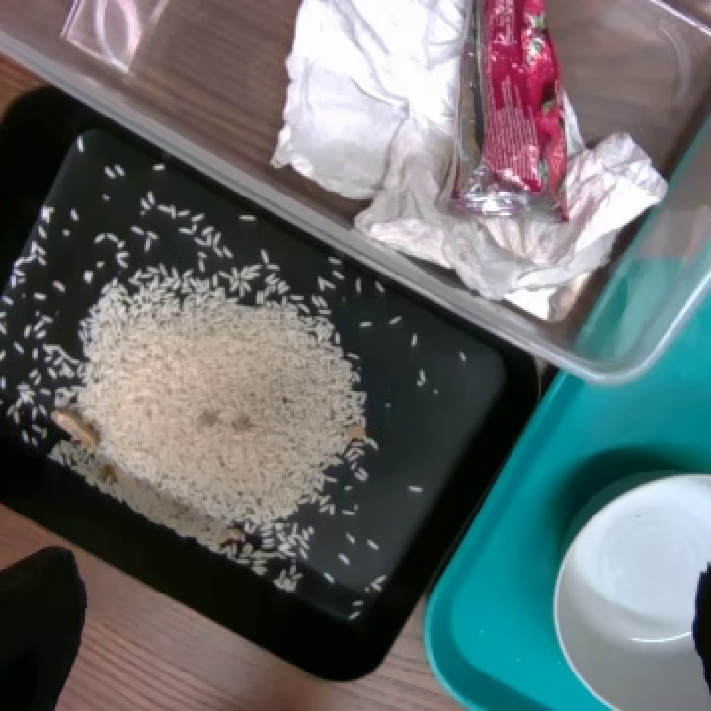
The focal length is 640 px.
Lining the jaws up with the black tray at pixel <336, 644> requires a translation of 28 mm to the left and 205 mm down.
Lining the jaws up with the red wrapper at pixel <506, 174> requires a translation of 46 mm to the right and 25 mm up.
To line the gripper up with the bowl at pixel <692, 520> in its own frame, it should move 152 mm to the right and 144 mm down.
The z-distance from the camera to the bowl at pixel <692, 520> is 322 mm.
